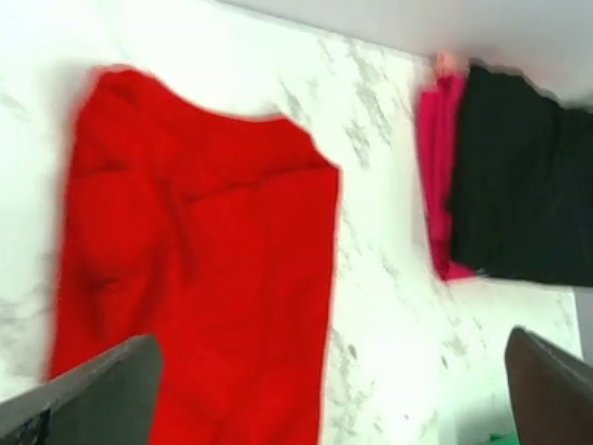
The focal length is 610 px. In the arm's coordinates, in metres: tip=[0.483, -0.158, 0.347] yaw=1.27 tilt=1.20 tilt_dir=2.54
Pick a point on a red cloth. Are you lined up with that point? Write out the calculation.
Red cloth: pixel (198, 222)
Going straight down, the gripper lands at: (37, 383)
Gap right in the picture ≈ 0.102 m
Gap up in the picture ≈ 0.126 m
Picture right, in the arm's axes = (cos(yaw), sin(yaw)) = (cos(1.27), sin(1.27)) = (0.296, 0.955)
Picture up, in the arm's axes = (-sin(yaw), cos(yaw)) = (-0.955, 0.296)
Move = gap right × picture right + gap up × picture up = 0.102 × (0.296, 0.955) + 0.126 × (-0.955, 0.296) = (-0.090, 0.135) m
New position = tip + move = (0.483, -0.158) + (-0.090, 0.135) = (0.393, -0.023) m
Distance to move = √((-0.090)² + 0.135²) = 0.162 m
Lined up (within 0.02 m)? 0.162 ≥ 0.02, so no
